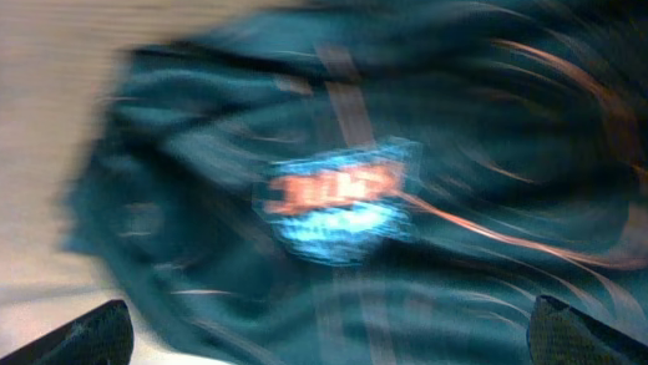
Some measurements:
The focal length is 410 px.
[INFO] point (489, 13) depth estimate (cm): 18.7
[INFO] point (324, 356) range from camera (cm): 20.6
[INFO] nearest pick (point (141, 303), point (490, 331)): point (490, 331)
